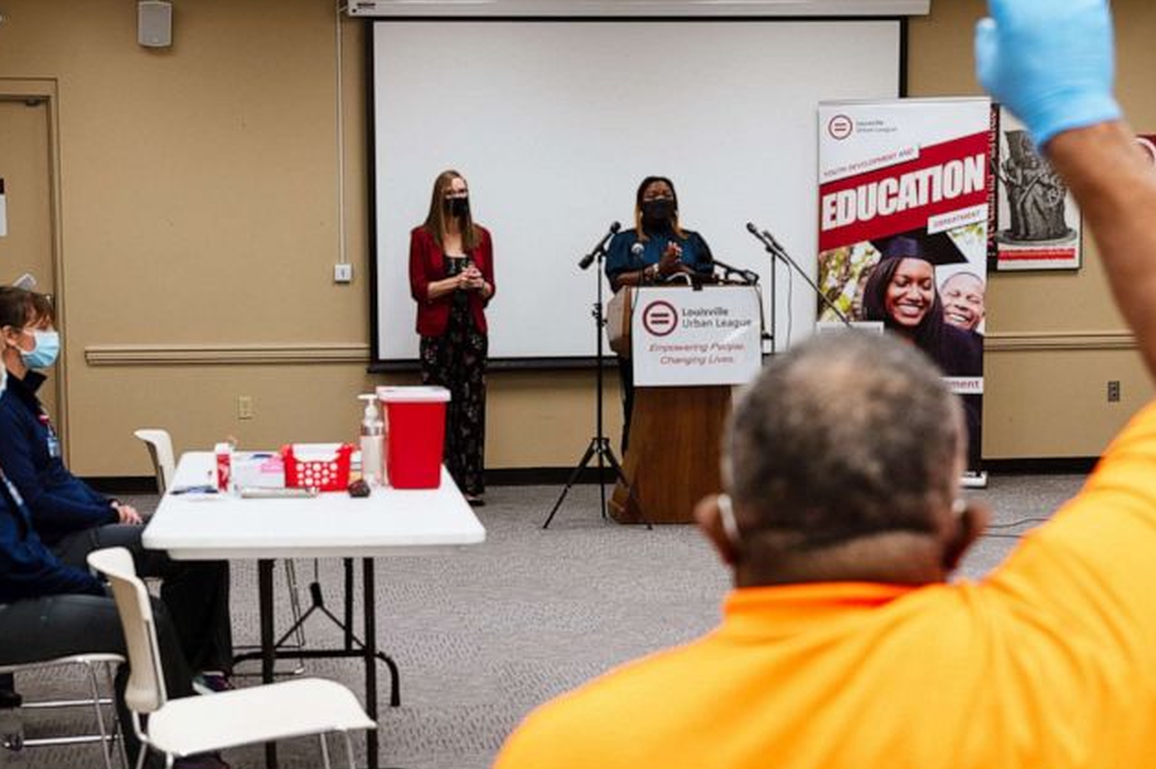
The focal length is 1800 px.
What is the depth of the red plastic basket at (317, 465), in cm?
435.2
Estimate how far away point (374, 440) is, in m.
4.35
